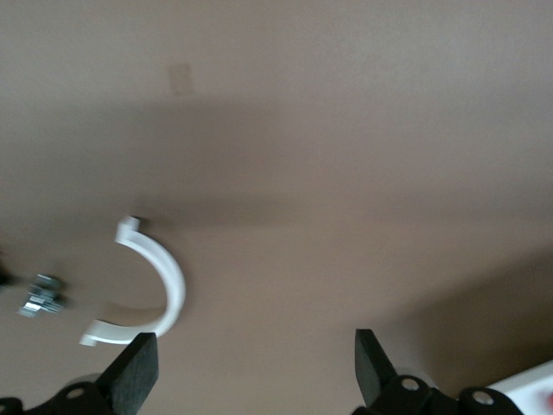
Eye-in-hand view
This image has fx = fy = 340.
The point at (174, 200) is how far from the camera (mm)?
about 383 mm
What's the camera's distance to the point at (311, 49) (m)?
about 0.320 m
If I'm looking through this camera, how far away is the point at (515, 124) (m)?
about 0.340 m
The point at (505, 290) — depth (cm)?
about 41.4 cm
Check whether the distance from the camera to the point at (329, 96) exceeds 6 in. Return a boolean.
true
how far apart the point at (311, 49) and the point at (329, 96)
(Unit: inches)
about 1.9 in
